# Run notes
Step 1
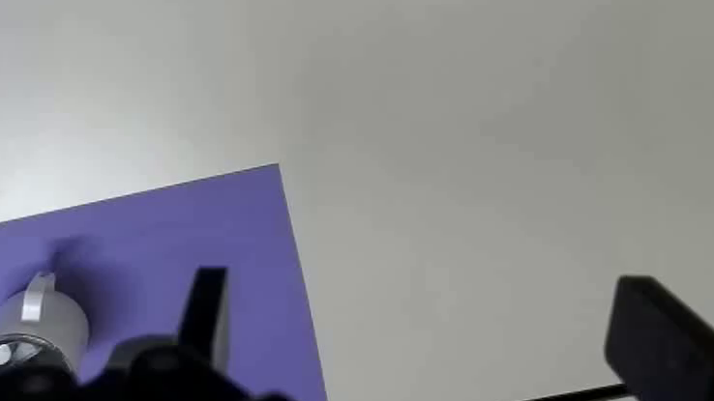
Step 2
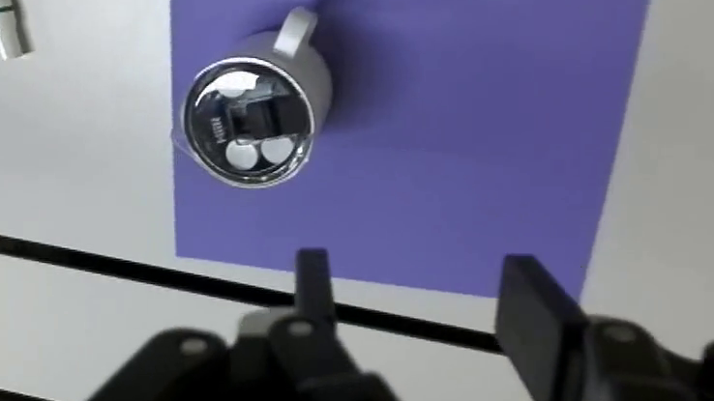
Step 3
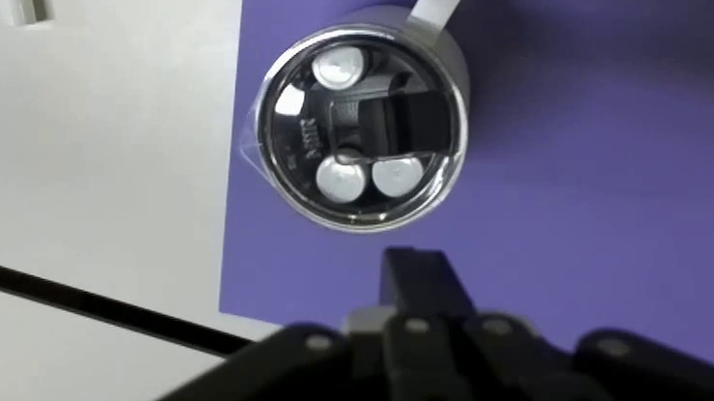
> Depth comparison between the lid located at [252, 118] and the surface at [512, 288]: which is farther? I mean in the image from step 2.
The lid located at [252, 118]
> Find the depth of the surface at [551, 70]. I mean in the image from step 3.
35.8 cm
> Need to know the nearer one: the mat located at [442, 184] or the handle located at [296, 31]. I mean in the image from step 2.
The handle
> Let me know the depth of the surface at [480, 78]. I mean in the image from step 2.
50.9 cm
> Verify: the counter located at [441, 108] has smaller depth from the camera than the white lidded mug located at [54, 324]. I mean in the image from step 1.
No
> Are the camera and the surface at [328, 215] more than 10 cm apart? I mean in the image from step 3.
Yes
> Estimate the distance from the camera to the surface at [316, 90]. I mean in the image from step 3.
28.9 cm
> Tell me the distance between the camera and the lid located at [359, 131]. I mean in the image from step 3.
28.7 cm
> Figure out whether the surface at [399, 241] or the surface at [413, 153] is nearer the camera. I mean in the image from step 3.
The surface at [413, 153]
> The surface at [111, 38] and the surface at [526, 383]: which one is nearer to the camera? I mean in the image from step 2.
The surface at [526, 383]
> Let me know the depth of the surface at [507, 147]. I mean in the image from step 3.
37.4 cm
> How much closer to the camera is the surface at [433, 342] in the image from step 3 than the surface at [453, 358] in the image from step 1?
61.2 cm
